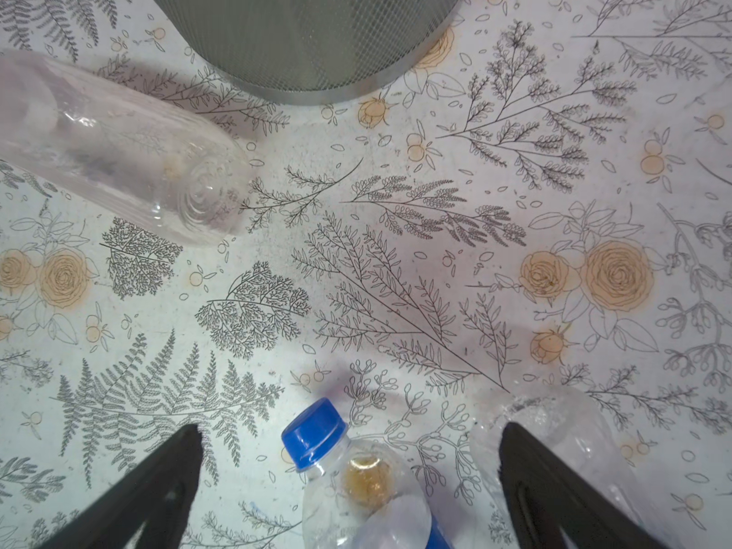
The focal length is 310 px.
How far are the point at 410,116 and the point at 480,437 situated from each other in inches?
7.55

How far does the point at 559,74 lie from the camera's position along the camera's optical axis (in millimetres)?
199

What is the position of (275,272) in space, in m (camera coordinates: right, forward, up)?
(-0.060, 0.201, 0.001)

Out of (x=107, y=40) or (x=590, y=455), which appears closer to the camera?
(x=590, y=455)

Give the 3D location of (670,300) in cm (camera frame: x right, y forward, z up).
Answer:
(17.7, 18.8, -1.4)

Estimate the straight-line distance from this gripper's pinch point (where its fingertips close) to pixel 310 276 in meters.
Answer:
0.12

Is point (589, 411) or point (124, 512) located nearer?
point (124, 512)

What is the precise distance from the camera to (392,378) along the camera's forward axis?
193 millimetres

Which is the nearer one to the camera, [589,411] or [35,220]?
[589,411]

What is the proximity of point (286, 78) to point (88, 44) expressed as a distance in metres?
0.18

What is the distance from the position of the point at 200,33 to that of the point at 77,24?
0.526 feet

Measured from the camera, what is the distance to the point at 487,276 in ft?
0.64

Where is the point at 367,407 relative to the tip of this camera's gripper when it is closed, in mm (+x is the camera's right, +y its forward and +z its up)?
(4, 97, -28)

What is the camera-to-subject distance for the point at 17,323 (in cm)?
20.8

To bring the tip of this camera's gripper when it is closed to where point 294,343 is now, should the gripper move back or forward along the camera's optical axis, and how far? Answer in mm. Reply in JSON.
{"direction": "forward", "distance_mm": 102}

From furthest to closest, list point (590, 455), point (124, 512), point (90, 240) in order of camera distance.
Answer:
point (90, 240)
point (590, 455)
point (124, 512)

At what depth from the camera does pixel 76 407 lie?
0.663ft

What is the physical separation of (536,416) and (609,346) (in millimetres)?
58

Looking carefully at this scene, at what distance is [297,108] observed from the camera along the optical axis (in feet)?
0.68

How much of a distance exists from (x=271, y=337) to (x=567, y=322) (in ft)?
0.60

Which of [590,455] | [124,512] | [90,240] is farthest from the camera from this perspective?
[90,240]

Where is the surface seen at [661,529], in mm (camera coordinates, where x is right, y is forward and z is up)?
(164, 182, -132)

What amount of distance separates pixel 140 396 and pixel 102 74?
0.22 m

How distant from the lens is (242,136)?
20.7cm

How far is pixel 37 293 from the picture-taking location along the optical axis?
0.21 metres

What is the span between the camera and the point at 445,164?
0.653ft

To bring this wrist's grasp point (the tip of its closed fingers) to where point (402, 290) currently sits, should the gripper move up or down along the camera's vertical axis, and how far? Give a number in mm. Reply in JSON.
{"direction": "up", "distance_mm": 40}
